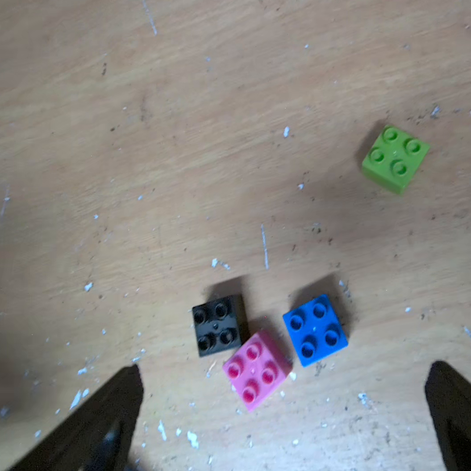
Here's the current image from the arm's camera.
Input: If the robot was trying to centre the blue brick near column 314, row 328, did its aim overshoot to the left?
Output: yes
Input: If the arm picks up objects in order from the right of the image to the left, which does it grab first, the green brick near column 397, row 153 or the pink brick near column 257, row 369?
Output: the green brick
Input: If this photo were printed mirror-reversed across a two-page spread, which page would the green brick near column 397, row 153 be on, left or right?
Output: left
